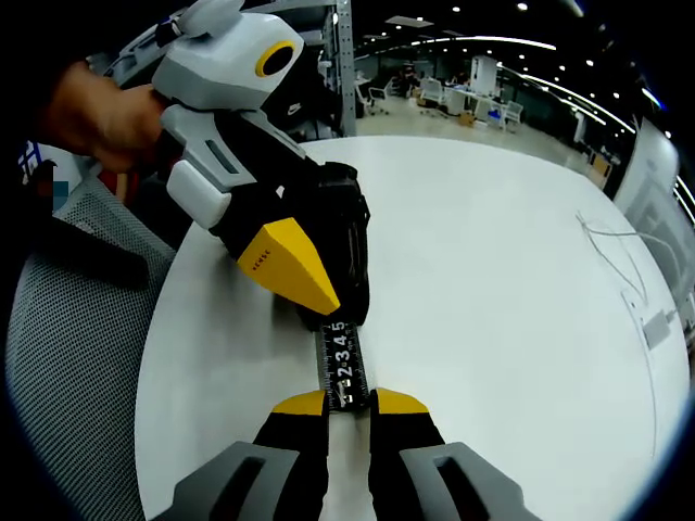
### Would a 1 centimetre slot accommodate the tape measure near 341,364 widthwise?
No

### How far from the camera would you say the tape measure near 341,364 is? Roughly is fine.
12 centimetres

